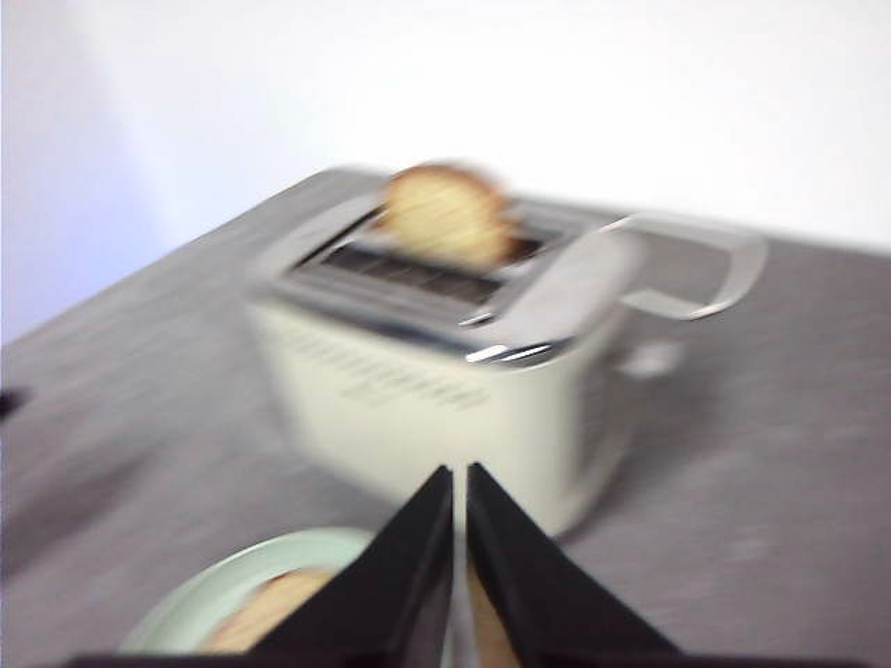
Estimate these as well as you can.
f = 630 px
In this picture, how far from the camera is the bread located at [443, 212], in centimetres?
41.3 centimetres
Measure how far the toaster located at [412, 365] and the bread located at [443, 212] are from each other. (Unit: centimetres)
11.2 centimetres
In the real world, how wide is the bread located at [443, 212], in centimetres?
6.1 centimetres
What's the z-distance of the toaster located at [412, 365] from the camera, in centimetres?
36.0 centimetres
